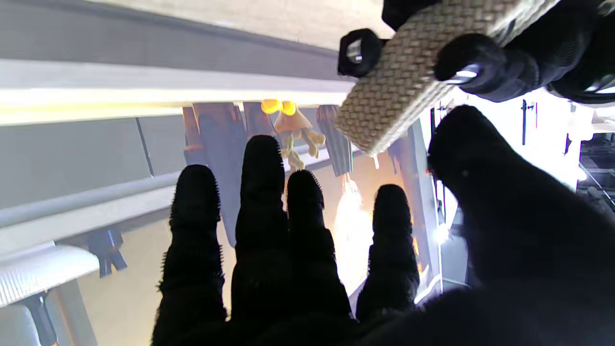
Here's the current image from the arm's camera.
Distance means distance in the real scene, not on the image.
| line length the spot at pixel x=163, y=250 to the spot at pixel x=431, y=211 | 1.099 m |
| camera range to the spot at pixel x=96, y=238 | 0.314 m |
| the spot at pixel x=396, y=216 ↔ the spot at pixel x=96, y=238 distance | 0.356 m |
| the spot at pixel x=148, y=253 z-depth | 0.353 m |
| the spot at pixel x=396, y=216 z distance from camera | 0.131 m |
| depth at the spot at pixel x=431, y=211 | 1.163 m |
